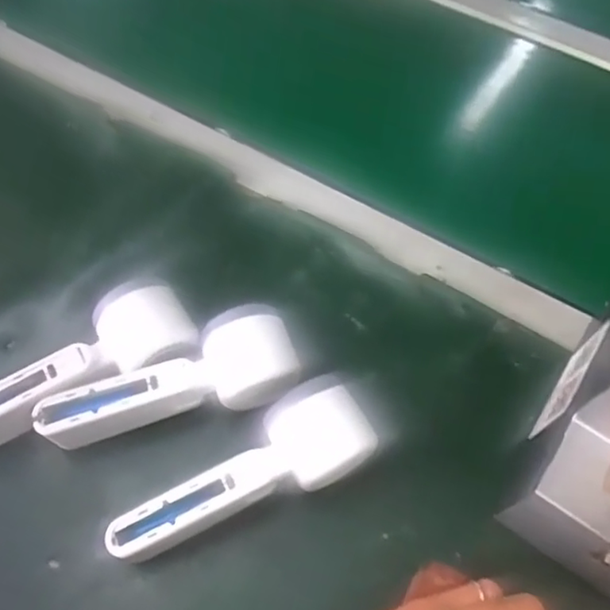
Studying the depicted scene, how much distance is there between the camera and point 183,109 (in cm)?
117.6

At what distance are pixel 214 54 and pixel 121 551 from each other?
3.445 ft

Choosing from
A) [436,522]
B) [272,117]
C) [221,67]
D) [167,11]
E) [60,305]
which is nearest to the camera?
[436,522]

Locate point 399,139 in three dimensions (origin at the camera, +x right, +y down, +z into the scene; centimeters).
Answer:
(23.3, -41.0, 149.2)

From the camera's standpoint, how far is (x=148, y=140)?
49.6 cm

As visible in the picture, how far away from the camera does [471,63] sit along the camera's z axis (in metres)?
1.41

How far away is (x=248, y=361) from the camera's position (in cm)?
39.1

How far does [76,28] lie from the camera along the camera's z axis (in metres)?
0.97

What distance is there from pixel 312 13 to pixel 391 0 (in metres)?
0.19

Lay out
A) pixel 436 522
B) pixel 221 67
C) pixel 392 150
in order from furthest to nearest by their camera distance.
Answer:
pixel 392 150, pixel 221 67, pixel 436 522

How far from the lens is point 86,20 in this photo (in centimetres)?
97.6

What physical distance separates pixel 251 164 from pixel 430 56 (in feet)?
3.44

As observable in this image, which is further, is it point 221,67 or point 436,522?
point 221,67

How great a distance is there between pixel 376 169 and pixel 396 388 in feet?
3.81

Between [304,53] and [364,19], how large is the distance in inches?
6.49

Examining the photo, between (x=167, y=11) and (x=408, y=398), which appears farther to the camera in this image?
(x=167, y=11)

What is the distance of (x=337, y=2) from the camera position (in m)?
1.26

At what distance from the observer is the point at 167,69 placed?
3.686 ft

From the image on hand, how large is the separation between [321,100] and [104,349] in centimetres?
109.4

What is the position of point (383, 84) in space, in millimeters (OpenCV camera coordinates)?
(182, -512, 1398)

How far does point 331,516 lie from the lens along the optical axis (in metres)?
0.37

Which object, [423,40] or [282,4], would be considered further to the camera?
[423,40]

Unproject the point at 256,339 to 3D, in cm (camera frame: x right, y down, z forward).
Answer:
(-3.1, 2.3, 39.3)
